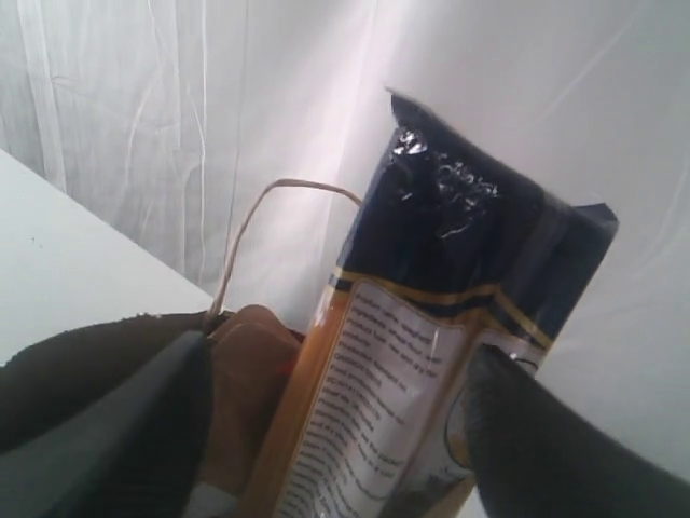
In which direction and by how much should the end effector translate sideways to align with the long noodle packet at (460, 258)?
Maybe 0.04 metres to the right.
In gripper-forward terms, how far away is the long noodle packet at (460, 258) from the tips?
Something like 0.04 metres.
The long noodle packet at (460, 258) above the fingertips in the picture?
Yes.
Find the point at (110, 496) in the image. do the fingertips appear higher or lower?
The fingertips are higher in the image.
